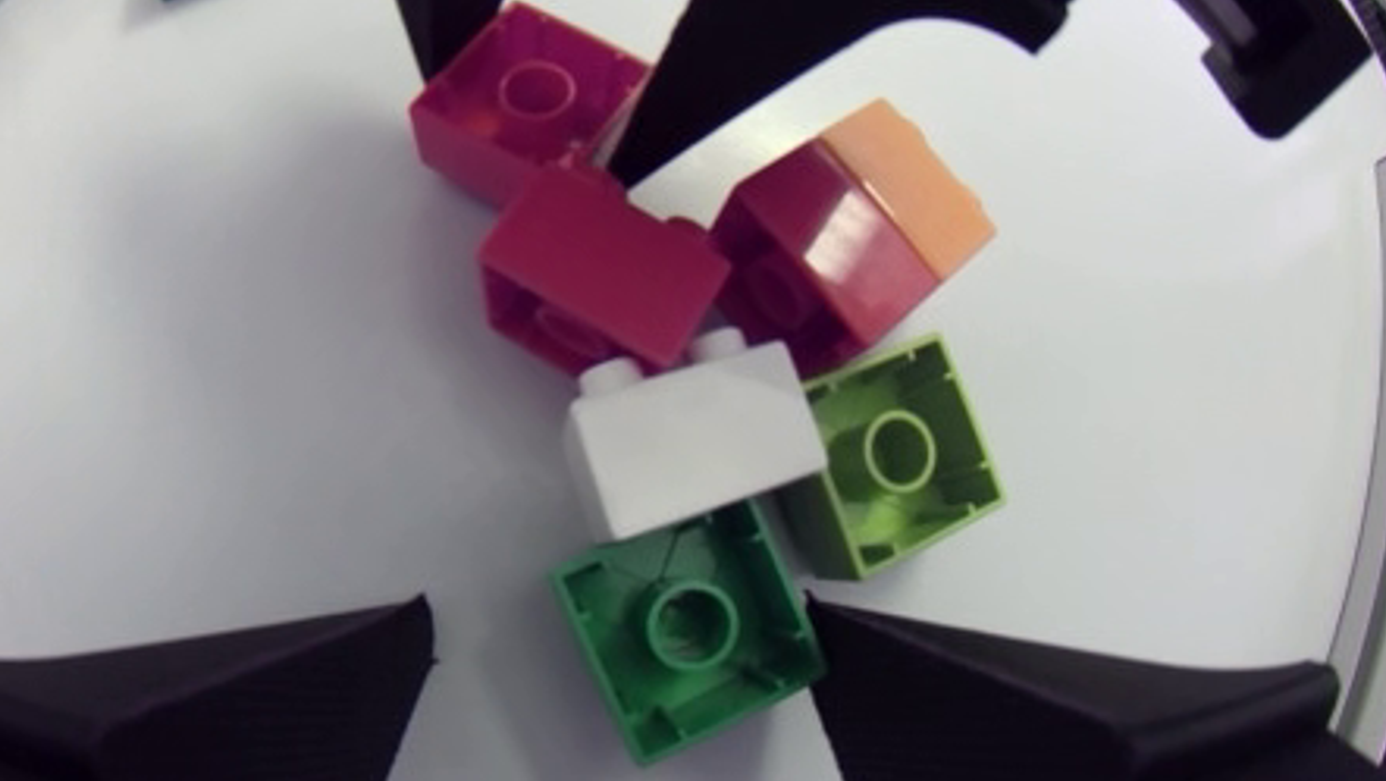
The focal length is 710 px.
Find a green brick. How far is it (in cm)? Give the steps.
Position in the image: (682, 600)
Edges: (591, 670), (787, 580)
Apparent size = √((787 − 591)² + (670 − 580)²) = 216 px
Physical size ≈ 3.3 cm
Distance = focal length × physical size / apparent size = 710 × 3.3 / 216 = 10.8 cm
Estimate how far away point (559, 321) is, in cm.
10.8
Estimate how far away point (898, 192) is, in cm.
10.5
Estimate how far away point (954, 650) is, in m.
0.070
